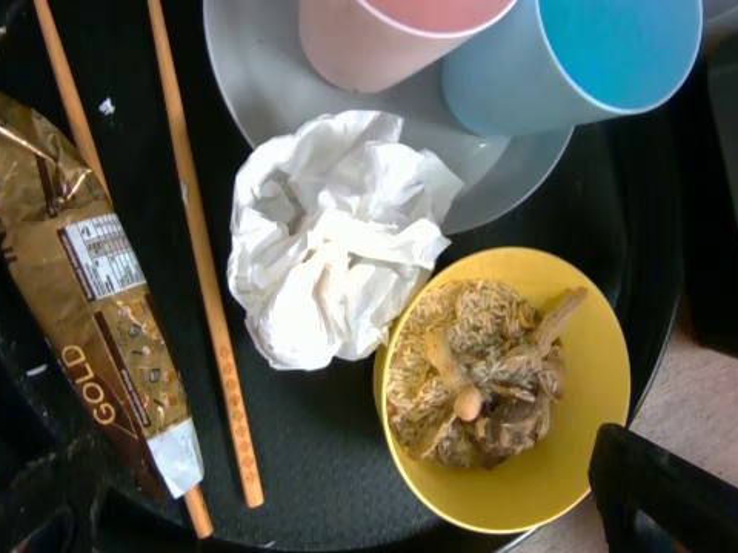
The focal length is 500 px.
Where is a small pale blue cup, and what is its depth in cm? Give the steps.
Location: (577, 62)
Edges: (443, 68), (691, 68)
Size in the image = 691 − 443 = 248 px
Actual size ≈ 9.7 cm
Depth = focal length × actual size ÷ size in the image = 500 × 9.7 ÷ 248 = 19.6 cm
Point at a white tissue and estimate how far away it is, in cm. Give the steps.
Location: (345, 194)
Edges: (246, 316), (417, 152)
Size in the image = √((417 − 246)² + (316 − 152)²) = 237 px
Actual size ≈ 9.1 cm
Depth = focal length × actual size ÷ size in the image = 500 × 9.1 ÷ 237 = 19.2 cm
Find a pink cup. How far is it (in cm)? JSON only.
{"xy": [372, 39], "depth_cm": 16.7}
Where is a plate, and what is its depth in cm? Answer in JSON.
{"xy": [277, 92], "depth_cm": 22.4}
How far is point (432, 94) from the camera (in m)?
0.25
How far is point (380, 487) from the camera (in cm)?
24.2
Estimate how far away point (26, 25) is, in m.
0.20
